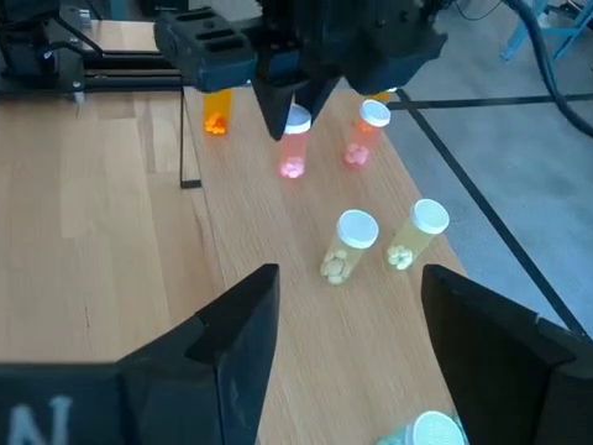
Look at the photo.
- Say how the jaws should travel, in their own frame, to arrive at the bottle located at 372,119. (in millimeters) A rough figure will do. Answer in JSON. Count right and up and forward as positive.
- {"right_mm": 44, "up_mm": 16, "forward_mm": 252}
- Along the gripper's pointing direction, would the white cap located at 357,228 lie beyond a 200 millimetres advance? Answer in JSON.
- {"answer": false}
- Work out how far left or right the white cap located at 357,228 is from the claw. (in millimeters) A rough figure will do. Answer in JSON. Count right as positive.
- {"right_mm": 21}
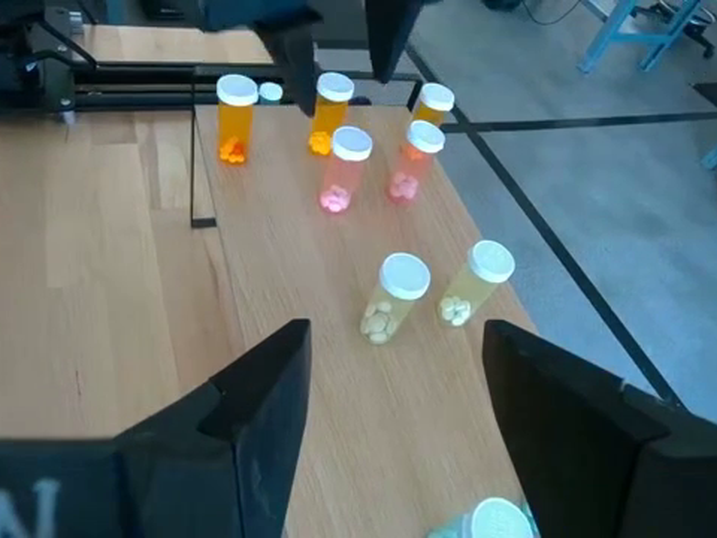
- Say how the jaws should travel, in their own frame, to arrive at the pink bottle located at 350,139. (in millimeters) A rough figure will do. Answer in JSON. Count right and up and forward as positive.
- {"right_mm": -8, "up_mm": 22, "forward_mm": 229}
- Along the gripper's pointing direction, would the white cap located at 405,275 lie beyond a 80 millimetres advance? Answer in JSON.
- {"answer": true}
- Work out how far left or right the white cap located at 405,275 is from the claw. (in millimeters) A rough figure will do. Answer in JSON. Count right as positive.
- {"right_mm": 21}
